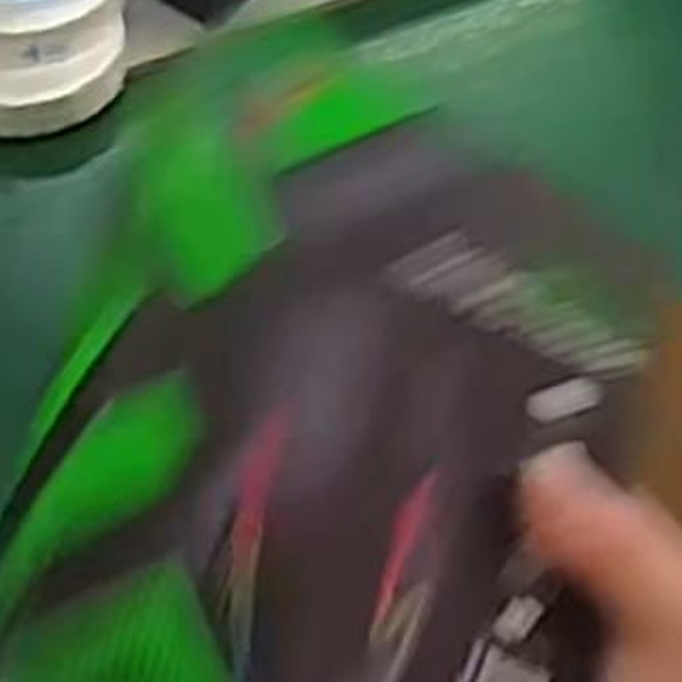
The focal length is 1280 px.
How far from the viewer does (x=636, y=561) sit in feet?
1.137

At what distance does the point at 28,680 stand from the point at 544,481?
14.6cm

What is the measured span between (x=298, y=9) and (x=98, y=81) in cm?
17.5

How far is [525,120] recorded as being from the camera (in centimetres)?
100.3

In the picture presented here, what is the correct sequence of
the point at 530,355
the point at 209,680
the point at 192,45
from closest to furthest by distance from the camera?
1. the point at 209,680
2. the point at 530,355
3. the point at 192,45

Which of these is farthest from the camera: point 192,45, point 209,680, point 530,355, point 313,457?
point 192,45

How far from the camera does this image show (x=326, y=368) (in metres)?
0.328

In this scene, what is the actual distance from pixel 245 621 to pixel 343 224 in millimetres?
107

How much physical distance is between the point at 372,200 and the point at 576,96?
2.290 ft

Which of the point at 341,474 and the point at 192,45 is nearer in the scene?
the point at 341,474

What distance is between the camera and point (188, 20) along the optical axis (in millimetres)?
989

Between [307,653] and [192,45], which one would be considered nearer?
[307,653]

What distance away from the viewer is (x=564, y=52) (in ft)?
3.289

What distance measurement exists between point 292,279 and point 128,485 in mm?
74

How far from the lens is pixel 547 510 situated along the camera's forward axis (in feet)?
1.132

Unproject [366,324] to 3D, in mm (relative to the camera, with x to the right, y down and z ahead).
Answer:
(7, -4, 337)

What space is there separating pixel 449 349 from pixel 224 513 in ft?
0.269

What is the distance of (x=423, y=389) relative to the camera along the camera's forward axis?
1.118 feet

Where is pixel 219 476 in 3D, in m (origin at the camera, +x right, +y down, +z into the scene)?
(-0.029, 0.033, 0.306)

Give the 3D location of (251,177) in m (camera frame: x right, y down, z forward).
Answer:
(-0.022, -0.041, 0.321)

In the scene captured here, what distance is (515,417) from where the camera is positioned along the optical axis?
0.356 metres

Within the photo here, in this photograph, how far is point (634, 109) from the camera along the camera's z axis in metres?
1.004

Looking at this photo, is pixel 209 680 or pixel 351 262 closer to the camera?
pixel 209 680
